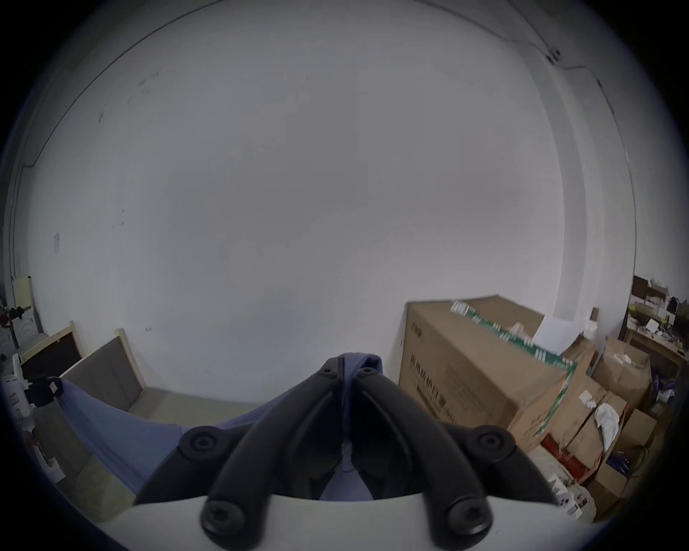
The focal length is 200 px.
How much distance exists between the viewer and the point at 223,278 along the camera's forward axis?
2.368ft

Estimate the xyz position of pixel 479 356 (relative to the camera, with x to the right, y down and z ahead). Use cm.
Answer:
(33.7, 20.2, 41.1)

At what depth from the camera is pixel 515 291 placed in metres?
0.935

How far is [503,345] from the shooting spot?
0.433 m

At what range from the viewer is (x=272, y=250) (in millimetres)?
731

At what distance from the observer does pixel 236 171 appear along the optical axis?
648 millimetres

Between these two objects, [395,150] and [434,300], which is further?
[434,300]

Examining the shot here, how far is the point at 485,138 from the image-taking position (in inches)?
27.88

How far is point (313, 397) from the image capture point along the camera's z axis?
7.2 centimetres

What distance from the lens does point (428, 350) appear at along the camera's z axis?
631mm

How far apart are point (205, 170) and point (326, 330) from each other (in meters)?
0.832

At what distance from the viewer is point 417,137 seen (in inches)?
27.30

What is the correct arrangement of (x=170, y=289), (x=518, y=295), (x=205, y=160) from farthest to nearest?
(x=518, y=295)
(x=170, y=289)
(x=205, y=160)

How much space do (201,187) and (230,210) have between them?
0.180 metres

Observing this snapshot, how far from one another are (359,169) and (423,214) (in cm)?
31.6

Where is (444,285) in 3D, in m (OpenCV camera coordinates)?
(0.450, 0.044, 0.851)

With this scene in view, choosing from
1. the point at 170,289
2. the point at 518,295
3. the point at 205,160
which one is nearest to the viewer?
the point at 205,160

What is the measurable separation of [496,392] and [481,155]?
0.995m

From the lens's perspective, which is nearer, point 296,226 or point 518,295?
point 296,226

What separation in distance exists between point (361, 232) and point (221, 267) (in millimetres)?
570

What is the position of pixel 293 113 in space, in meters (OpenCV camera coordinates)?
(-0.200, -0.640, 0.624)

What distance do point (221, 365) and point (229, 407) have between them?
22.8 cm
